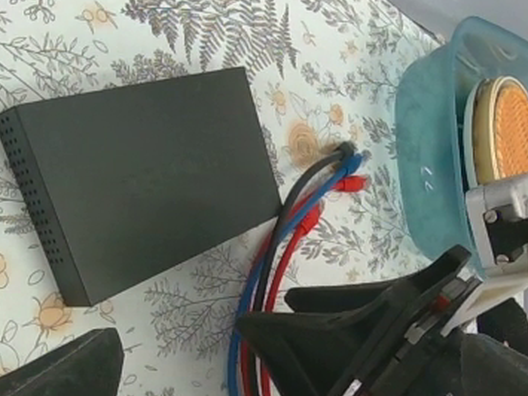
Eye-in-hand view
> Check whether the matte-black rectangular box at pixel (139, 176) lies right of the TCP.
no
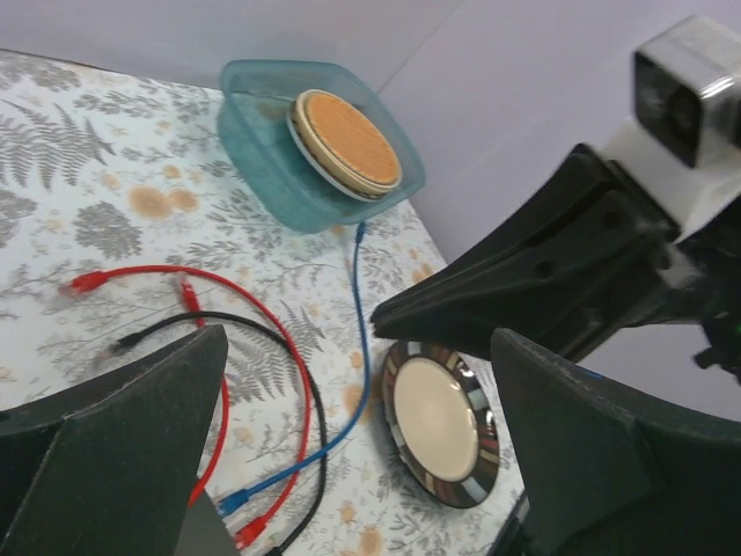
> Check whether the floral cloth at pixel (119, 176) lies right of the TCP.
no
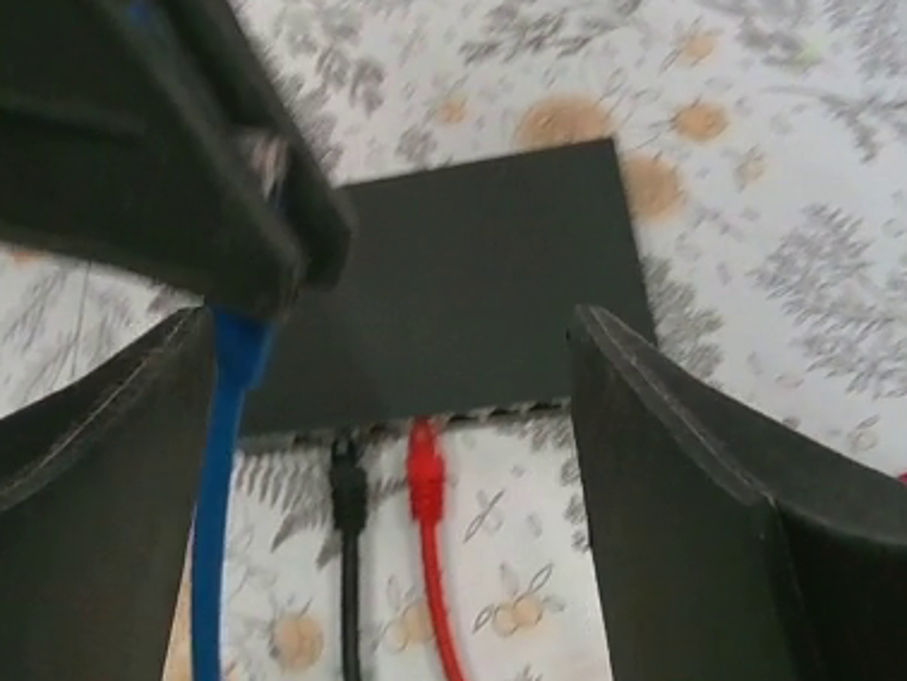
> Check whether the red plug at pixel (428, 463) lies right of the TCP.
yes
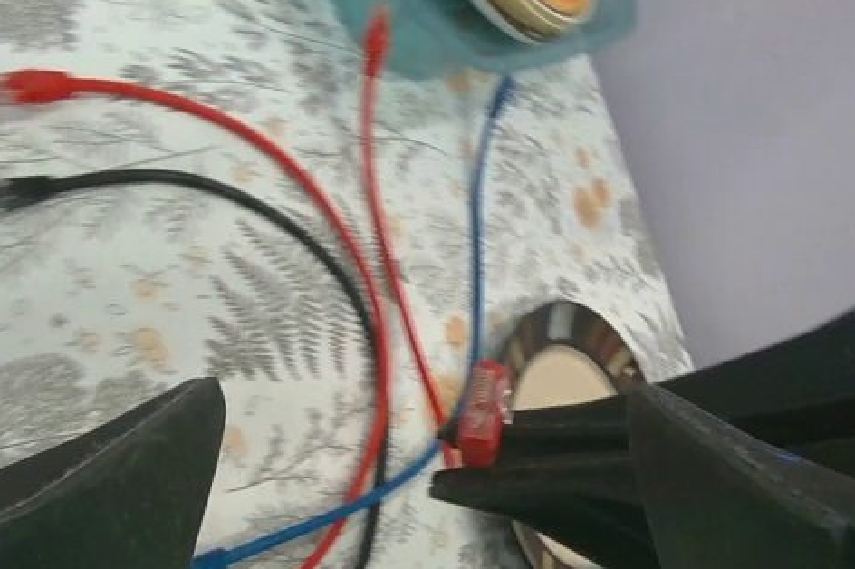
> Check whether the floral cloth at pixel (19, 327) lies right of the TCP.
no
